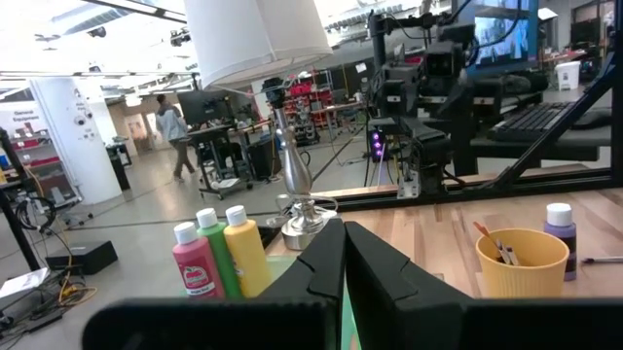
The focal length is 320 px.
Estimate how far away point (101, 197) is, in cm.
435.1
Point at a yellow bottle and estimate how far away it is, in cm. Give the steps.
Position in the image: (243, 239)
Edges: (230, 255), (261, 246)
Size in pixels = √((261 - 230)² + (255 - 246)²) = 32 px
Real size ≈ 4.7 cm
Depth = focal length × real size / size in pixels = 320 × 4.7 / 32 = 47.0 cm
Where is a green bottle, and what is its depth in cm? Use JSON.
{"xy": [210, 227], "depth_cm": 45.0}
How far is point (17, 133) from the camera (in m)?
4.05
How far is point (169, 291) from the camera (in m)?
2.06
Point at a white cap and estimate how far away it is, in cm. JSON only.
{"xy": [559, 209], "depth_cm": 31.7}
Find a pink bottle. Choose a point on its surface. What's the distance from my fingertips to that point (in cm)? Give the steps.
Where the fingertips would meet: pixel (343, 233), depth ≈ 11.0 cm
Pink bottle: pixel (193, 257), depth ≈ 42.3 cm
Ahead = object depth - fingertip depth = 42.3 - 11.0 = 31.3 cm
Right of the fingertips ≈ -17.3 cm
Down from the fingertips ≈ 8.8 cm
Distance = √(ahead² + right² + down²) = √(31.3² + (-17.3)² + 8.8²) = 36.8 cm
